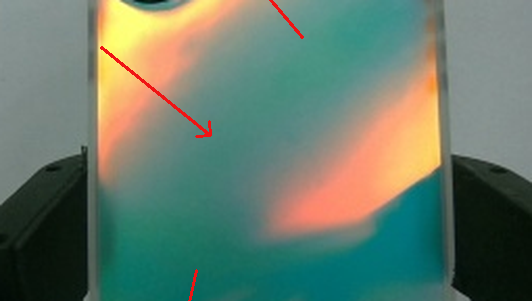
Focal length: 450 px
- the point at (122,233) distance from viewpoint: 3 inches
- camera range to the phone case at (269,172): 3 inches
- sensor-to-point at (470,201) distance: 3 inches
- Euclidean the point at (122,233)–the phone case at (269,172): 1 inch
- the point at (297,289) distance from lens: 3 inches
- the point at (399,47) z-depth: 3 inches
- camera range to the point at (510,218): 3 inches
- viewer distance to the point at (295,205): 3 inches
